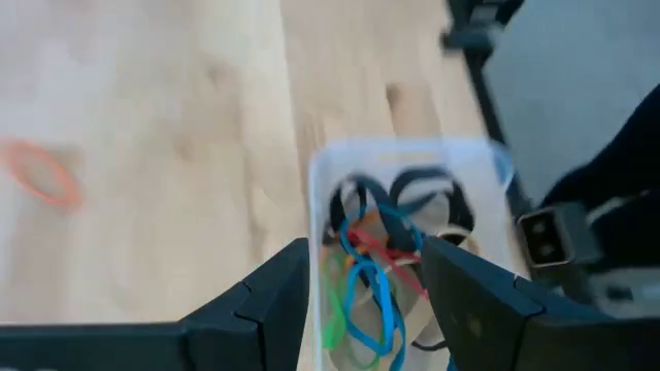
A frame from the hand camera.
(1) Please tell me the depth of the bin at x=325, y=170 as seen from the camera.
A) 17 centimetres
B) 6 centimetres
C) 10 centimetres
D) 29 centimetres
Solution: D
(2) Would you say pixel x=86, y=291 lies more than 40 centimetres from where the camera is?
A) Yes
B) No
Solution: B
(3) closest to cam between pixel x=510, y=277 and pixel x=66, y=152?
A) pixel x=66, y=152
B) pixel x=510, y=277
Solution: B
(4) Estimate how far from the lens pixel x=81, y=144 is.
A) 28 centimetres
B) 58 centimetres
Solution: A
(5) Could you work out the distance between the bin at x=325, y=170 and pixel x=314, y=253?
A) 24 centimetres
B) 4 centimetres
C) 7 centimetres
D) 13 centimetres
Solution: C
